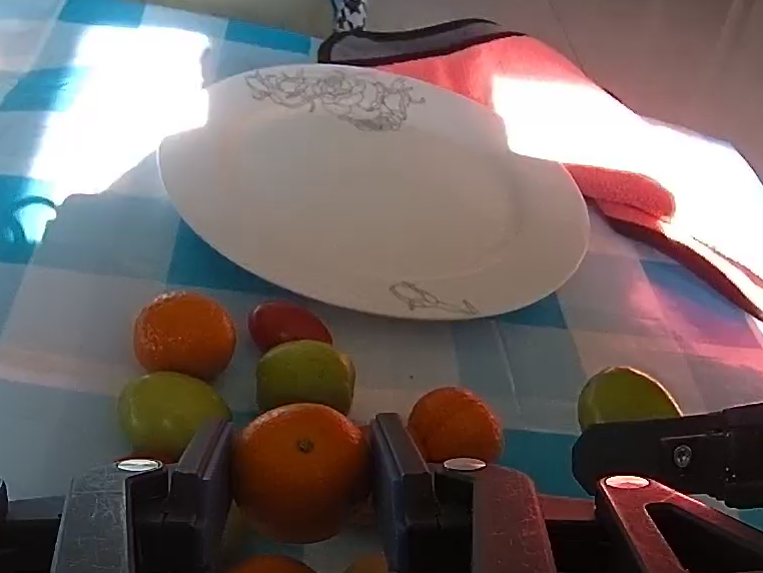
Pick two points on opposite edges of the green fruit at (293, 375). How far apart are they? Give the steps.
True size ~ 3.2 cm
Endpoints: (256, 374), (354, 377)
Apparent size = sqrt((354 - 256)**2 + (377 - 374)**2) = 98 px
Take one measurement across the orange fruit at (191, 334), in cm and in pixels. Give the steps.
True size ~ 3.4 cm
Endpoints: (134, 326), (235, 341)
Apparent size = sqrt((235 - 134)**2 + (341 - 326)**2) = 102 px
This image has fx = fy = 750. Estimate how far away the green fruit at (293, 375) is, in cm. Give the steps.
Depth = focal length * true size / apparent size = 750 * 3.2 / 98 = 24.5 cm
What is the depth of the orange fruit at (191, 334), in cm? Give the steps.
Depth = focal length * true size / apparent size = 750 * 3.4 / 102 = 25.0 cm
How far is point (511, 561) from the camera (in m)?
0.076
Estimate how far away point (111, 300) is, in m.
0.278
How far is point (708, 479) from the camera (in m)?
0.136
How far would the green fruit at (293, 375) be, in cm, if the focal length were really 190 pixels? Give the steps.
Depth = focal length * true size / apparent size = 190 * 3.2 / 98 = 6.2 cm
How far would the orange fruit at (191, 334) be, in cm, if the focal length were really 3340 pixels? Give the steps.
Depth = focal length * true size / apparent size = 3340 * 3.4 / 102 = 111.3 cm
